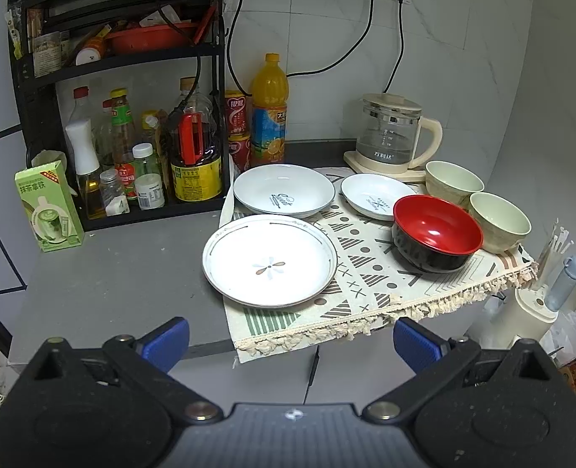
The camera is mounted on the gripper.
[request] what is distance of the large plate located at (270, 259) to the camera
Use a full sentence.
[reply] The large plate located at (270, 259) appears at a camera distance of 48.4 cm.
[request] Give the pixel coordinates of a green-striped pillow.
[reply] I don't see any green-striped pillow in this image.
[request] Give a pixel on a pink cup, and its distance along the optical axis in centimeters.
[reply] I don't see the pink cup anywhere in the frame.
[request] Quick one: depth of the patterned cloth located at (380, 276)? Use a full sentence.
[reply] The patterned cloth located at (380, 276) lies at roughly 47.3 cm from the camera.
